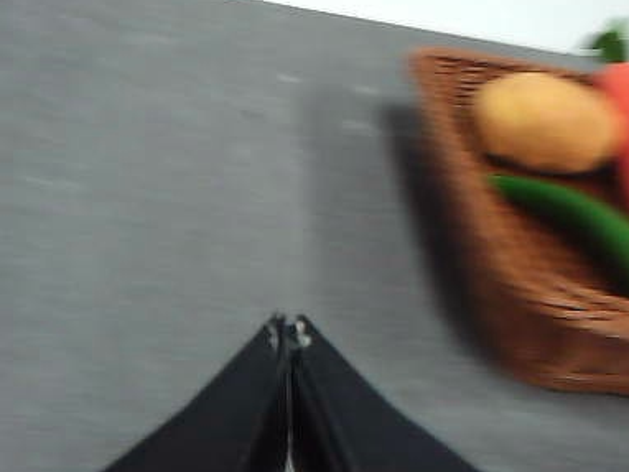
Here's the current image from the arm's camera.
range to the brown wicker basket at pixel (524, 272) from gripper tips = 181 millimetres
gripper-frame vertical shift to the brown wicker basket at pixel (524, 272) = down by 59 millimetres
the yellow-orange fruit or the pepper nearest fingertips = the pepper
